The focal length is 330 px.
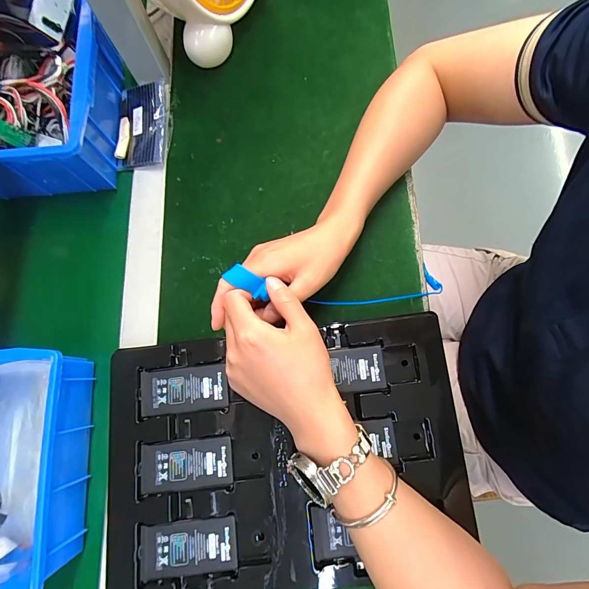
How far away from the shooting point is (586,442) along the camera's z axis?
0.233 metres

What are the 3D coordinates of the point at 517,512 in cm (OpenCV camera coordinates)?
(31.3, 30.6, 45.4)

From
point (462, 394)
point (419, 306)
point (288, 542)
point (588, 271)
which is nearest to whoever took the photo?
point (588, 271)

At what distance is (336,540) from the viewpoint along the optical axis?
0.298 metres

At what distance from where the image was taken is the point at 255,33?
1.495ft

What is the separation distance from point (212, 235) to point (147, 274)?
0.087 meters

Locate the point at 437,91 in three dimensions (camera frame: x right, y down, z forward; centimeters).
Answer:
(15.3, -21.8, 35.2)

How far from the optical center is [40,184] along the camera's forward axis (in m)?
0.404

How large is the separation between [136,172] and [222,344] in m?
0.251

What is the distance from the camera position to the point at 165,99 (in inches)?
17.21

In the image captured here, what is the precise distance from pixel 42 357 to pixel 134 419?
3.99 inches

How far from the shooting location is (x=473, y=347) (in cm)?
43.0

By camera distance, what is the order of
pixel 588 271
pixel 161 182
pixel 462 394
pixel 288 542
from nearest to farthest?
pixel 588 271 < pixel 288 542 < pixel 161 182 < pixel 462 394

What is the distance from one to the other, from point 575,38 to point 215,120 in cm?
36.8

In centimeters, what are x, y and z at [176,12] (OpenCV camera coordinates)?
(-13.8, -33.1, 39.8)

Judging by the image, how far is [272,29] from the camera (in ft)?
1.484

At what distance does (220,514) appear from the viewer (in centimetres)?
30.8

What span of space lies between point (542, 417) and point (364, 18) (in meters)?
0.534

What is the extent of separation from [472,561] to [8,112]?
22.82 inches

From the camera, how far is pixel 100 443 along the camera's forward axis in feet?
1.613

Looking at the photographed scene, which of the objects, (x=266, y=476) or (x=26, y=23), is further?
(x=26, y=23)

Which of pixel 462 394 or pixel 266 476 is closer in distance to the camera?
pixel 266 476

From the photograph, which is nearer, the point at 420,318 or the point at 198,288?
the point at 420,318
